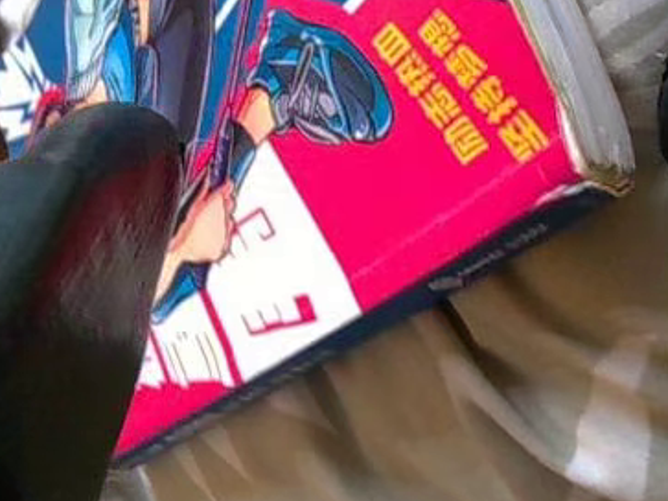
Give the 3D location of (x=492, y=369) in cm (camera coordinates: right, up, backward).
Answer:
(2.9, -2.2, -13.2)

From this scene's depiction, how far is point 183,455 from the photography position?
21.4 centimetres

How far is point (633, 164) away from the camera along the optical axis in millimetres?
100

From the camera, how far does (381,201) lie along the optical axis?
115mm

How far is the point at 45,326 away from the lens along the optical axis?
0.209ft

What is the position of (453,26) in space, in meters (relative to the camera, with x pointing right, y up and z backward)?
(0.017, 0.031, -0.100)

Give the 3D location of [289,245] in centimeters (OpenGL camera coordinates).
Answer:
(-0.8, 0.1, -13.8)

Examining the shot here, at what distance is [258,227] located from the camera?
0.481ft

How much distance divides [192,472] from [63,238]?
6.36 inches

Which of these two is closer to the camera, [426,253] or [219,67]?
[426,253]

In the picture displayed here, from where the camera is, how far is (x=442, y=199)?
4.09 inches

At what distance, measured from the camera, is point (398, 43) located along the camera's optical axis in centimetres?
10.9

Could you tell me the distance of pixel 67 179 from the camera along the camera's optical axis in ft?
0.235

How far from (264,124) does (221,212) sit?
0.025m

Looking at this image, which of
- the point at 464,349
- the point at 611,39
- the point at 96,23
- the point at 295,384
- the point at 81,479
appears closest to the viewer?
the point at 81,479

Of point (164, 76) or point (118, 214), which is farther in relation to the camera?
point (164, 76)

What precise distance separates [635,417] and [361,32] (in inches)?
2.99

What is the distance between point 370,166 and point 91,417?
58mm

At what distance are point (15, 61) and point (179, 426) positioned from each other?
0.160 m

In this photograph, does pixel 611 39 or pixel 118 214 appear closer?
pixel 118 214

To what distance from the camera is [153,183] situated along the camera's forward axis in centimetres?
9.1

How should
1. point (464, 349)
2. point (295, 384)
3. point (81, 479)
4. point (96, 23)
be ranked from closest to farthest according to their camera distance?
point (81, 479) < point (464, 349) < point (295, 384) < point (96, 23)

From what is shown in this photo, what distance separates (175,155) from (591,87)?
0.055 meters
